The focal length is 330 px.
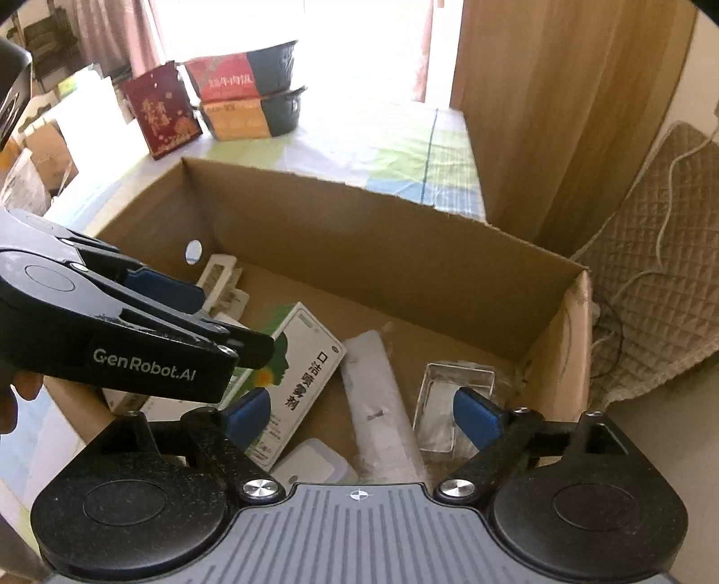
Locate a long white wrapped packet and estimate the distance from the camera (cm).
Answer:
(382, 404), 22.4 cm

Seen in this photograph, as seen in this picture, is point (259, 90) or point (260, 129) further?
point (260, 129)

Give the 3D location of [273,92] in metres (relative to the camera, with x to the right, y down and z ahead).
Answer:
(-0.126, -0.329, 0.417)

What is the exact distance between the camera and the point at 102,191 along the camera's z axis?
453mm

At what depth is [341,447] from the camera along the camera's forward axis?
9.46 inches

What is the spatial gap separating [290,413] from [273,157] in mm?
391

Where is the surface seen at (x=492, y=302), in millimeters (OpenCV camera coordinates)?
(96, -7, 229)

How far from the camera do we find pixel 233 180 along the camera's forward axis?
9.59 inches

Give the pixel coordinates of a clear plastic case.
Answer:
[449,395]

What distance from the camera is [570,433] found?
0.076 metres

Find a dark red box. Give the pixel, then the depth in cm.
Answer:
(162,112), 43.1 cm

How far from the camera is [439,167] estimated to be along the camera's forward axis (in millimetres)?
438

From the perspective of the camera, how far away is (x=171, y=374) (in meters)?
0.092

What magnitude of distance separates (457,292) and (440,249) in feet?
0.133

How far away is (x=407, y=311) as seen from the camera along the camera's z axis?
284 mm

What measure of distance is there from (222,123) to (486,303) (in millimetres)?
496

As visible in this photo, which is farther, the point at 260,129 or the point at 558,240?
the point at 558,240

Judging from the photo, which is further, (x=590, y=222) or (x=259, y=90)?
(x=590, y=222)

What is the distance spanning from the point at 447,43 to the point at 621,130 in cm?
78.4

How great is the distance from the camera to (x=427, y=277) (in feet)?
0.788
